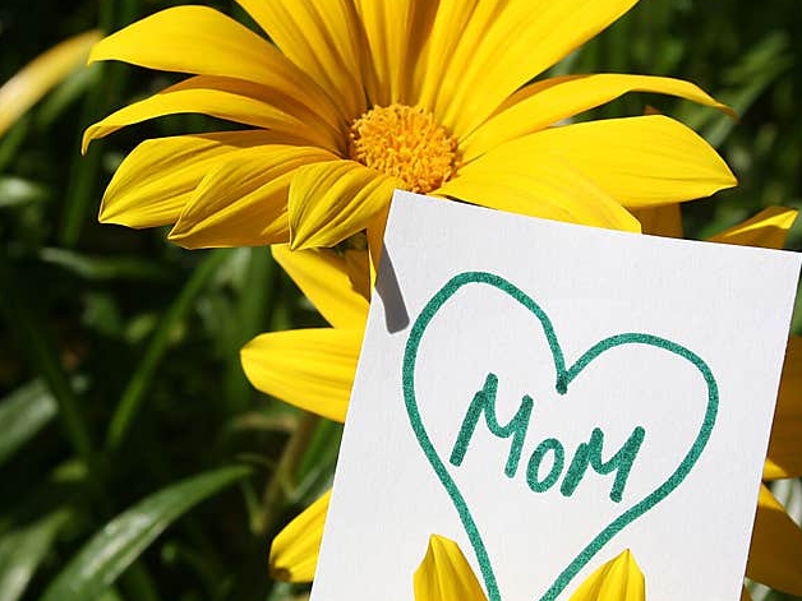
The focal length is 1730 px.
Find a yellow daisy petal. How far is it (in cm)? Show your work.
Position in the image: (622, 157)
Endpoints: (466, 165), (729, 170)
Size in pixels = √((729 - 466)² + (170 - 165)²) = 263 px
Actual size ≈ 3.2 cm
Depth = focal length · actual size / size in pixels = 1730 · 3.2 / 263 = 21.0 cm
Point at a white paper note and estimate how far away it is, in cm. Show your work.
Position in the image: (556, 426)
Endpoints: (314, 583), (797, 277)
Size in pixels = √((797 - 314)² + (583 - 277)²) = 572 px
Actual size ≈ 7.0 cm
Depth = focal length · actual size / size in pixels = 1730 · 7.0 / 572 = 21.2 cm
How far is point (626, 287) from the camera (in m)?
0.211
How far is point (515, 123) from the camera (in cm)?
22.9
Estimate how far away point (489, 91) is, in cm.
23.6
